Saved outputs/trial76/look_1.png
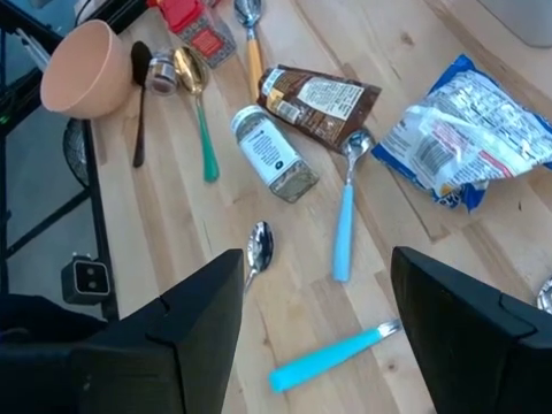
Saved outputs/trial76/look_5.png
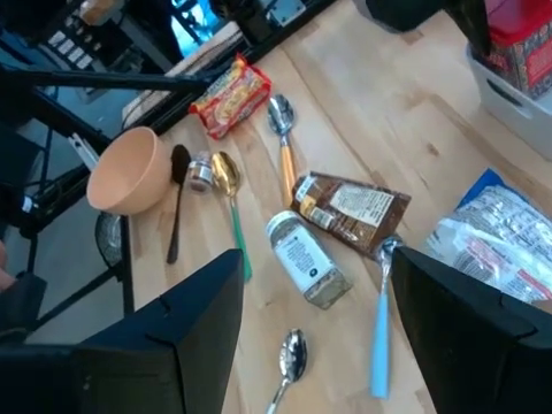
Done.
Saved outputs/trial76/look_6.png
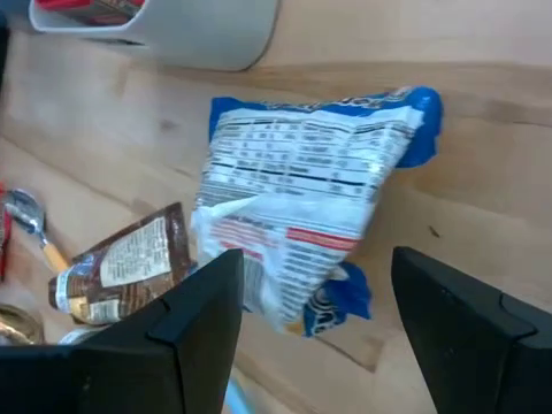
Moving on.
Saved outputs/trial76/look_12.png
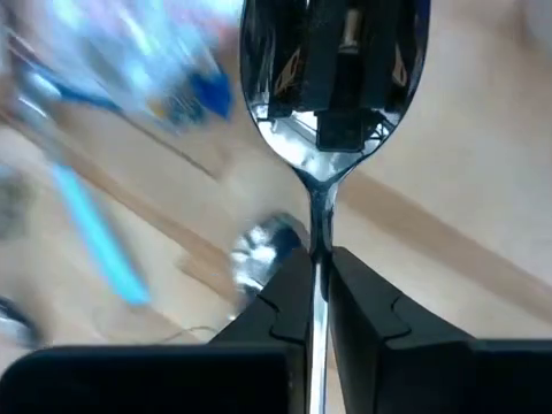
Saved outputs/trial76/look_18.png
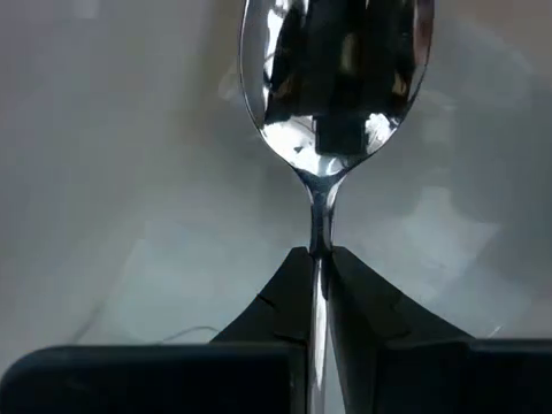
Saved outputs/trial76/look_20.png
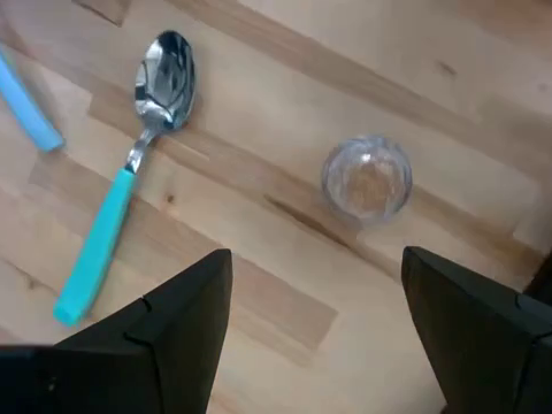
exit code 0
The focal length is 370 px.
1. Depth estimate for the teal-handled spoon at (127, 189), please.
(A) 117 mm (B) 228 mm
B
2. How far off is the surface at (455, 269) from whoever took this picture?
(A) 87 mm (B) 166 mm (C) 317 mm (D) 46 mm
A
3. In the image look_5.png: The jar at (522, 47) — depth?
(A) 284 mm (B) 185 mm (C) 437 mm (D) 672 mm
A
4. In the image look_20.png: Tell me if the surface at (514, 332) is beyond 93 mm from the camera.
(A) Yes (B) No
B
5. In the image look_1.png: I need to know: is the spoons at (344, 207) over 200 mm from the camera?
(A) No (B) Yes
B
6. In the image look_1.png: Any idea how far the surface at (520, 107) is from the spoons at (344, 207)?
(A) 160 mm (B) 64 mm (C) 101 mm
A
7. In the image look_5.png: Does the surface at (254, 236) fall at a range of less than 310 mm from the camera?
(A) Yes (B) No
B
